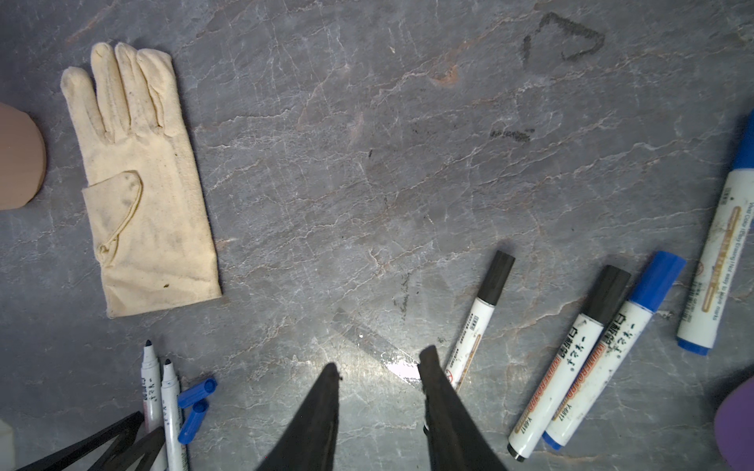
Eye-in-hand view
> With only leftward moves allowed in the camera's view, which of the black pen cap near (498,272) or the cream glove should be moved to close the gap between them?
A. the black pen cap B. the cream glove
A.
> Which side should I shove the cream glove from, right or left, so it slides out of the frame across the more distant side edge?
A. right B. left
B.
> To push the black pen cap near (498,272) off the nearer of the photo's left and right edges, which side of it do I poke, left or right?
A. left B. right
A.
